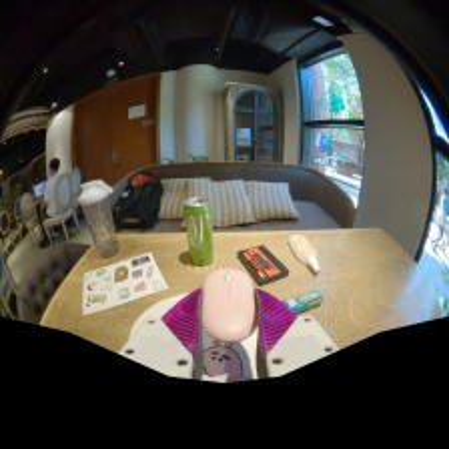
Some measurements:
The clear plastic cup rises 203 mm from the tabletop.
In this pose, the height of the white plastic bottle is 22 mm.
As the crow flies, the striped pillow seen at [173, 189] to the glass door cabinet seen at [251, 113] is 1751 mm.
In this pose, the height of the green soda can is 149 mm.
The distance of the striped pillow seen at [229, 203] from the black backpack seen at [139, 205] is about 636 mm.
